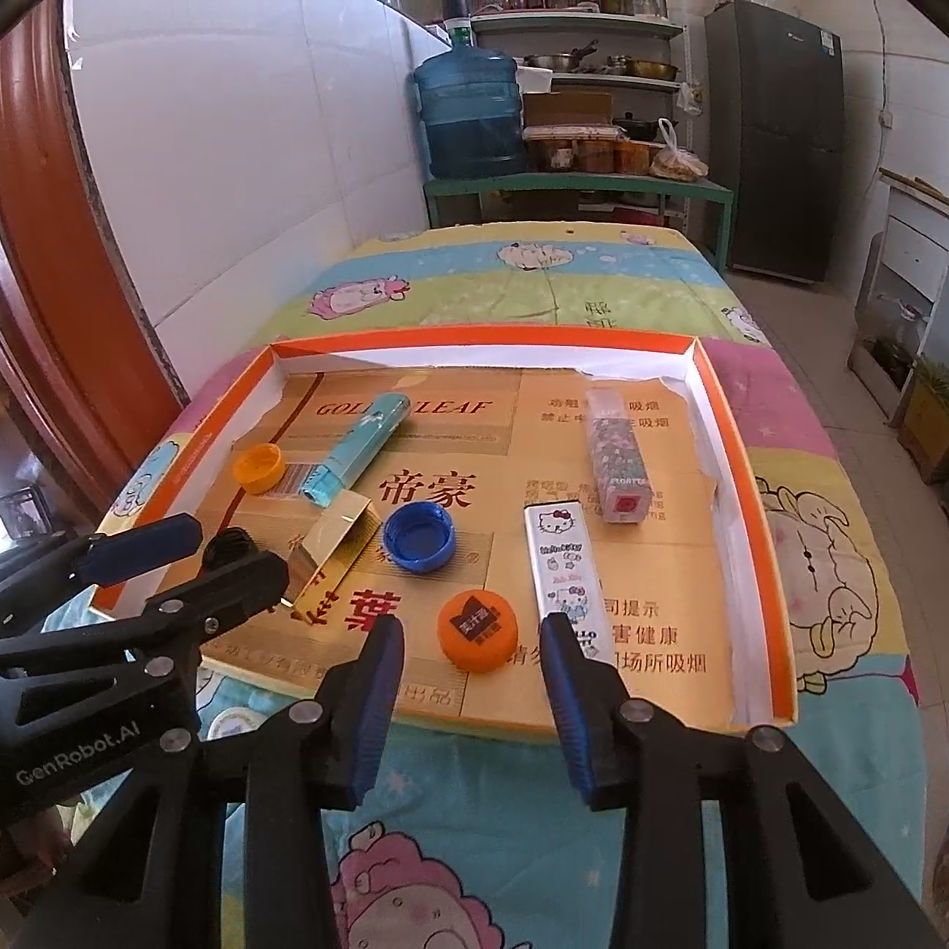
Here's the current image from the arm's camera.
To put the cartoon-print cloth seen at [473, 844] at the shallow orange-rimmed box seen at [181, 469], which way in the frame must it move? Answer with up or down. up
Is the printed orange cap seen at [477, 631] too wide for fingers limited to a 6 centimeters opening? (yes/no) no
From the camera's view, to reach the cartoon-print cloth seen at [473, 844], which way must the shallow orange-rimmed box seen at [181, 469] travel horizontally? right
